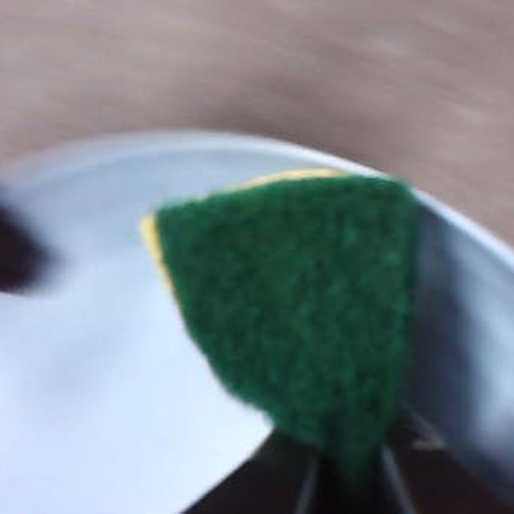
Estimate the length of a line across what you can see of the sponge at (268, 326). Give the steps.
Actual size ~ 3.7 cm
Opposite edges: (184, 322), (407, 333)
Apparent size = sqrt((407 - 184)**2 + (333 - 322)**2) = 223 px
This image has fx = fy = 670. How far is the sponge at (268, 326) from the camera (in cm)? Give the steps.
Distance from the camera = focal length * actual size / apparent size = 670 * 3.7 / 223 = 11.1 cm
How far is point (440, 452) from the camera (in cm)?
10.2
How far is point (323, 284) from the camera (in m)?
0.112
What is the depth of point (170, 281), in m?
0.116
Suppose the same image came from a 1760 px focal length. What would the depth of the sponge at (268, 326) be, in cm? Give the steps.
Distance from the camera = focal length * actual size / apparent size = 1760 * 3.7 / 223 = 29.2 cm
